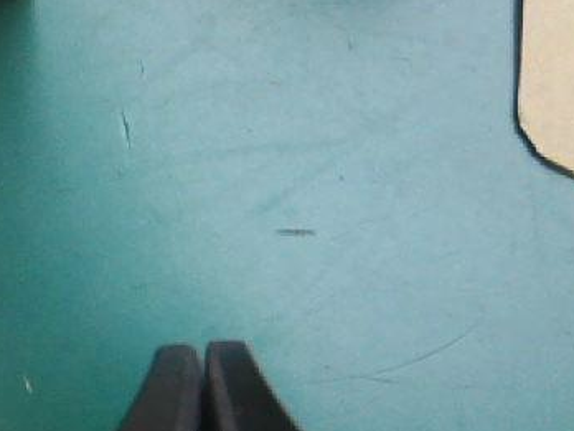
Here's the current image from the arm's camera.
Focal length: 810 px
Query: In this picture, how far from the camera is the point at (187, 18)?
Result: 8.3 inches, roughly.
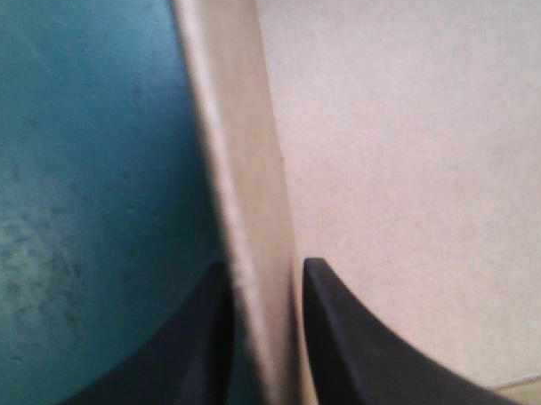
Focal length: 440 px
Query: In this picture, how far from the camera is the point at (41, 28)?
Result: 6.1 inches, roughly.
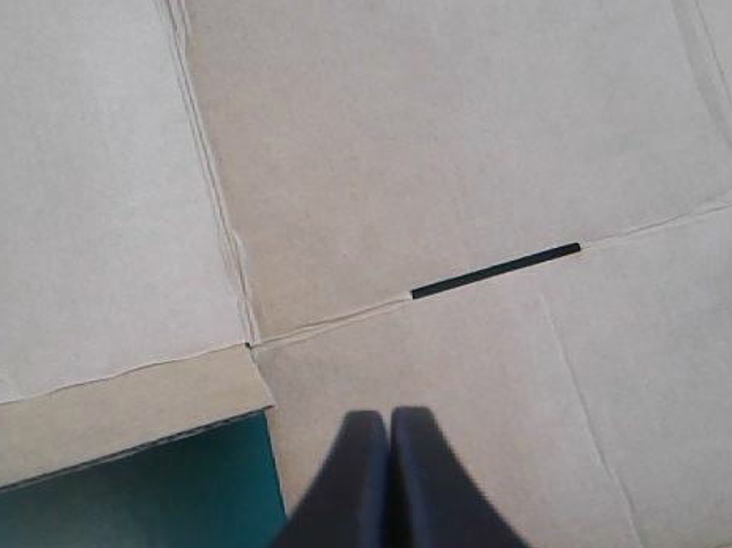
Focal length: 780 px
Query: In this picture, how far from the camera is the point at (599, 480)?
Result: 10.0 inches, roughly.
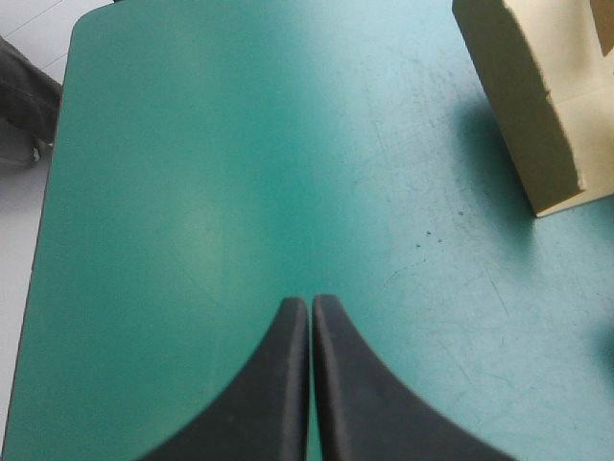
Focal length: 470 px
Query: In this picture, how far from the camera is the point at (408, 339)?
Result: 13.2 inches, roughly.
